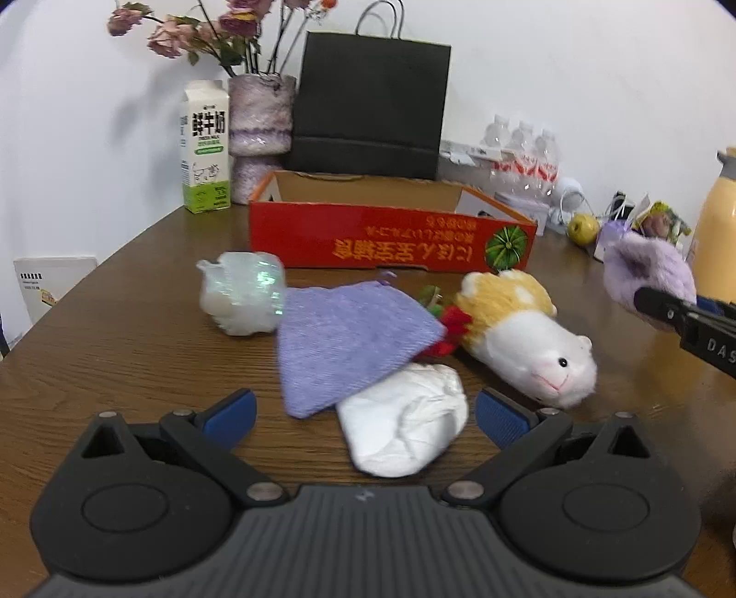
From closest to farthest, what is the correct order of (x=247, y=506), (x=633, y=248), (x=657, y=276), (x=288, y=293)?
(x=247, y=506) < (x=657, y=276) < (x=633, y=248) < (x=288, y=293)

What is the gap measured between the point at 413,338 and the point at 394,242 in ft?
0.574

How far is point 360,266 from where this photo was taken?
0.367m

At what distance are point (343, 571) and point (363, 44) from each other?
2.124 feet

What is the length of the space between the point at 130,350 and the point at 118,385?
0.039 meters

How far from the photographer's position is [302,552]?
0.140 ft

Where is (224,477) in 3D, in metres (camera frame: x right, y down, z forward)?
(-0.031, 0.037, 0.063)

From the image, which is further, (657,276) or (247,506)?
(657,276)

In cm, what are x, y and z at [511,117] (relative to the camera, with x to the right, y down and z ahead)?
(32.4, -42.3, 63.2)

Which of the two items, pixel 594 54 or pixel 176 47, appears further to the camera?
pixel 594 54

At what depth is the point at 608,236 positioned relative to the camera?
52.1 centimetres

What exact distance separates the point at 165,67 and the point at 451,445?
84.2 cm

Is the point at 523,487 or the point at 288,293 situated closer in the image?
the point at 523,487

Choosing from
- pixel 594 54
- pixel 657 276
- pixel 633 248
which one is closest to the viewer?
pixel 657 276

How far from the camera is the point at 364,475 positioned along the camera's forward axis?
0.157 metres

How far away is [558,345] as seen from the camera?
0.630 feet

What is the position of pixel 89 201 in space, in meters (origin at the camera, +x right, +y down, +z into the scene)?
(-0.709, -0.269, 0.635)

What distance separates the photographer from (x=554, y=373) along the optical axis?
0.179 meters

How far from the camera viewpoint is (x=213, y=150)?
19.53 inches

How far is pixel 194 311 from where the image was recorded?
0.883 feet

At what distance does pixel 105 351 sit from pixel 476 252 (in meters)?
0.383

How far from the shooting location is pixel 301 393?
19.5 centimetres

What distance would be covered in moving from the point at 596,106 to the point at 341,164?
672mm
